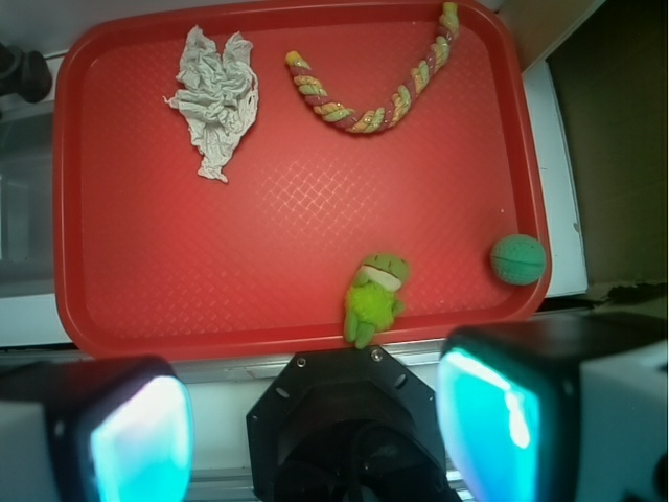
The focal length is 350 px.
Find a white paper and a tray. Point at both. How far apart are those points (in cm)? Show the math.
White paper: pixel (215, 100), depth ~ 29.2 cm
Tray: pixel (315, 208), depth ~ 29.1 cm
Gap across the image ~ 12.7 cm
Depth gap = 29.2 - 29.1 = 0.1 cm
Distance = sqrt(gap across the image**2 + depth gap**2) = sqrt(12.7**2 + 0.1**2) = 12.7 cm
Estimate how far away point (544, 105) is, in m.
0.299
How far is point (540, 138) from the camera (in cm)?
29.9
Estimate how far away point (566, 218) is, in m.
0.295
